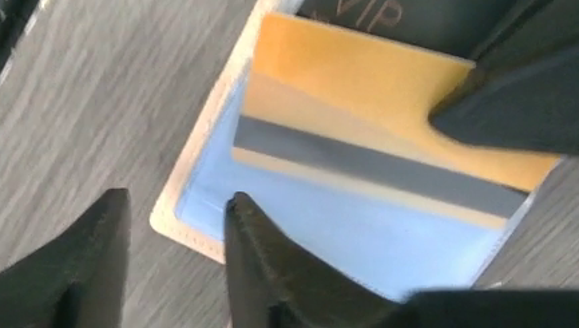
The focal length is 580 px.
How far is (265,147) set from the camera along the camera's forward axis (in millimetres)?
179

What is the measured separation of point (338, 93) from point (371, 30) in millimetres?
19

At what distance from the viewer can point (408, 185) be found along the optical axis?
0.602 ft

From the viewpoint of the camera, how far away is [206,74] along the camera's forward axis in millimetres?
180

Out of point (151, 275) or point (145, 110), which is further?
point (151, 275)

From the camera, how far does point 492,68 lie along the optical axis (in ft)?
0.47

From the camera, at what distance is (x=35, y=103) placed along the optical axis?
0.18m

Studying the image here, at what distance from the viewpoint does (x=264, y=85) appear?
171 millimetres

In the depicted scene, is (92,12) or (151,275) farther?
(151,275)

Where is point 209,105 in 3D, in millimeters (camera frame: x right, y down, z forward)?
(-25, -19, 180)

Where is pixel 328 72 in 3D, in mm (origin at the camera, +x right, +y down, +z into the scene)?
(10, -26, 168)

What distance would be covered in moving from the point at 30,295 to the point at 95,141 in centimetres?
11.6

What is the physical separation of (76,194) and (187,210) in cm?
4.1

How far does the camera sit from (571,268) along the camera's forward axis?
0.21 m

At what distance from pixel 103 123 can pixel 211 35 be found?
0.05m

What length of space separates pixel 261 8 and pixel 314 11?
0.058 ft

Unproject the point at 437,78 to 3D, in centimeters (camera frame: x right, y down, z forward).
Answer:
(3.9, -2.3, 16.5)

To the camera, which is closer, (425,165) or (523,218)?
(425,165)

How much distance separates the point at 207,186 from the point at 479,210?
0.08 metres

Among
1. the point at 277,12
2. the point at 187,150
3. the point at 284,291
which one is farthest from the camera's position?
the point at 187,150

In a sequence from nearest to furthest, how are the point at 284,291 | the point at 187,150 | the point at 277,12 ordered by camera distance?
the point at 284,291 < the point at 277,12 < the point at 187,150

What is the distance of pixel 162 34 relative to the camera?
174 millimetres

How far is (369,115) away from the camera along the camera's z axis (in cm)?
17.2
